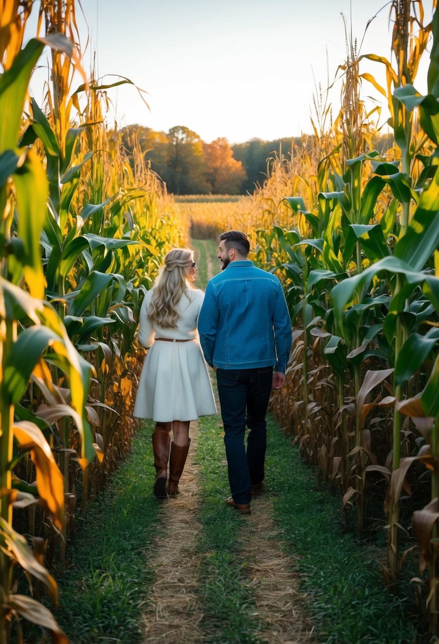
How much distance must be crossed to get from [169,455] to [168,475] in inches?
16.9

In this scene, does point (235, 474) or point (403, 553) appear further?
point (235, 474)

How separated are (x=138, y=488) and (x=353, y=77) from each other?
352cm

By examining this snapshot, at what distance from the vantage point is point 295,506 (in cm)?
455

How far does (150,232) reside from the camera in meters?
9.48

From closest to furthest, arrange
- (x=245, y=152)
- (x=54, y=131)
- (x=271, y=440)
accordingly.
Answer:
(x=54, y=131) < (x=271, y=440) < (x=245, y=152)

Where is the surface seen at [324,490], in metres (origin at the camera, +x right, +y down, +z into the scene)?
(0.84, 1.36, 4.84)

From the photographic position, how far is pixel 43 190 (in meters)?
1.99

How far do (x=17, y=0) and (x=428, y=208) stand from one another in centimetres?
180

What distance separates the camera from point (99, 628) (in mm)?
2955

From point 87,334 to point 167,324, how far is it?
1.17 meters

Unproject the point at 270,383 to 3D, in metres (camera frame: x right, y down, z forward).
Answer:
(0.41, 0.49, 4.78)

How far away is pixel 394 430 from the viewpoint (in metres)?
3.06

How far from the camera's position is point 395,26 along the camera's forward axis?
10.4ft

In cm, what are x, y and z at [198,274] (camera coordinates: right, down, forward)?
(-71, -164, 2058)

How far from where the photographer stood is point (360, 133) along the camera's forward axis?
4.19 meters

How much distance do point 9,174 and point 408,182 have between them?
198 cm

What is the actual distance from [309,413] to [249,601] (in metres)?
1.69

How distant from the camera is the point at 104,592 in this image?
3.20 metres

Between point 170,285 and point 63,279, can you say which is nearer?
point 63,279

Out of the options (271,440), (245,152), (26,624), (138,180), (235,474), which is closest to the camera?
(26,624)

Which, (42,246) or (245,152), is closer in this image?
(42,246)

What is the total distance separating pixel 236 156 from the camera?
2704 inches
